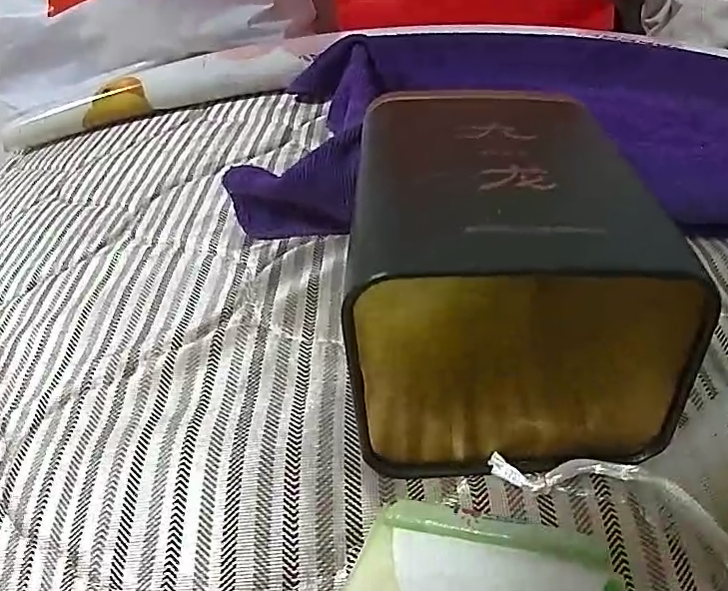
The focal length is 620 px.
viewer distance to the surface at (x=332, y=239)	25.4 cm
the surface at (x=719, y=17) depth estimate	42.1 cm
the surface at (x=581, y=466) depth from viewpoint	14.4 cm
camera-nearest of the surface at (x=369, y=228) and the surface at (x=261, y=32)	the surface at (x=369, y=228)
depth of the surface at (x=38, y=576)	14.0 cm
the surface at (x=377, y=395) range from camera	13.6 cm
